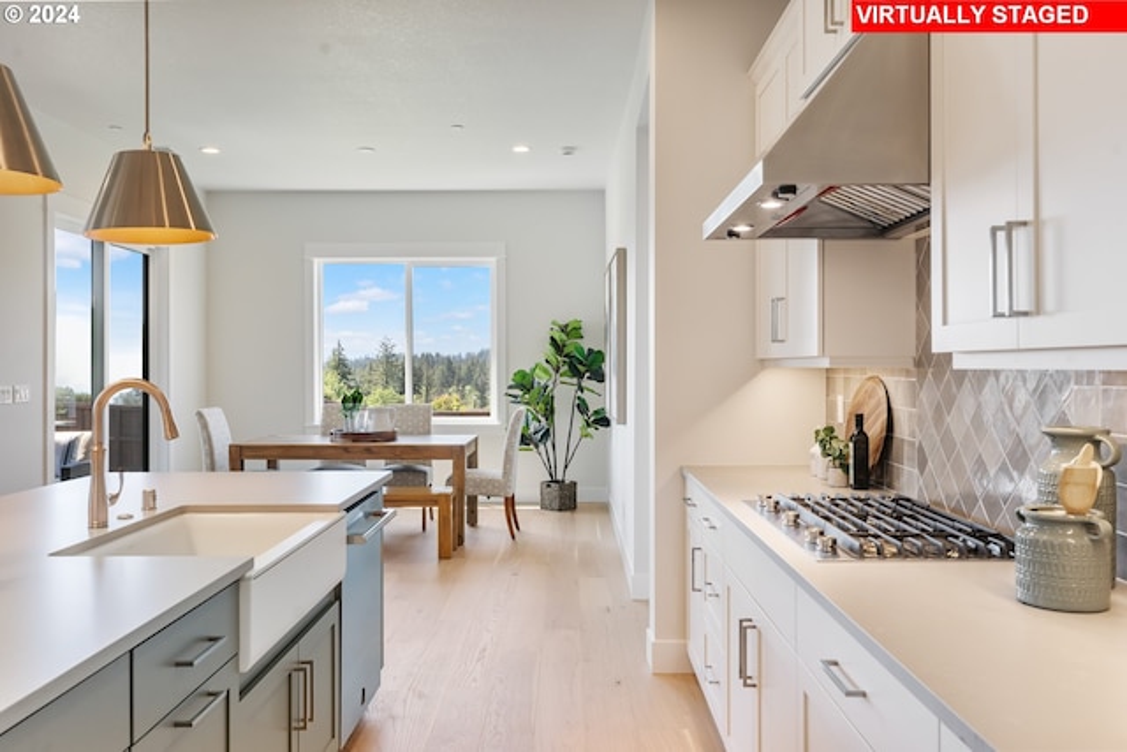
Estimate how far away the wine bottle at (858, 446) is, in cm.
282.2
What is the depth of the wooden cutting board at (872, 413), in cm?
290.8
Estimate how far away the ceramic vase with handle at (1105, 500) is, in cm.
154.9
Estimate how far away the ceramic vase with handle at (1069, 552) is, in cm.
140.0
